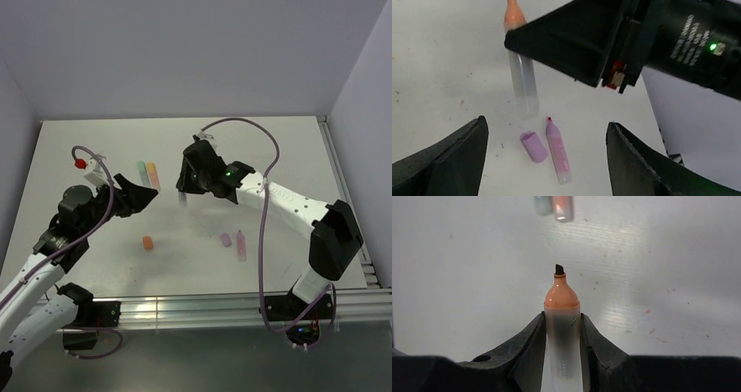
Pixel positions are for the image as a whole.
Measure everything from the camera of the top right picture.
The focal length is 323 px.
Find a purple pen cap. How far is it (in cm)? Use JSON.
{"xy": [534, 146], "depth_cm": 45.0}
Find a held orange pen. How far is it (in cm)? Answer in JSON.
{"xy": [517, 58], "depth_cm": 25.4}
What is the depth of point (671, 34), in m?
0.209
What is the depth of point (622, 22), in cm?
21.1
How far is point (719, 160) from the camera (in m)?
0.764
